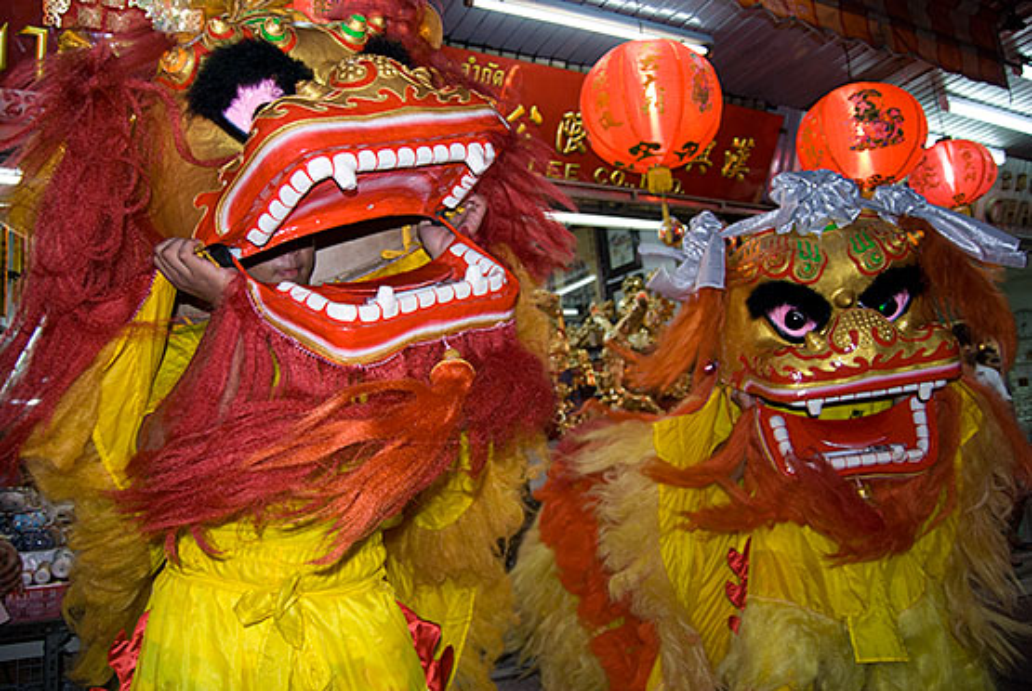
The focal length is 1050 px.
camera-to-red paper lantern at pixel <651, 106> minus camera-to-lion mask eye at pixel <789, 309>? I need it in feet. 2.9 feet
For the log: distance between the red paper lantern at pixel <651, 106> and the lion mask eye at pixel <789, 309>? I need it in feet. 3.5 feet
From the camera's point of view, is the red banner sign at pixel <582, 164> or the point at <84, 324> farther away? the red banner sign at pixel <582, 164>
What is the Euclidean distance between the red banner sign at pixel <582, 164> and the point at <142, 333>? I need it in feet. 10.0 feet
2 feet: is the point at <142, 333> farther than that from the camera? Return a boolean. true
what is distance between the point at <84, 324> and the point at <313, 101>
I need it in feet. 1.3 feet
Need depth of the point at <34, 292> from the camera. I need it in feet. 4.3 feet
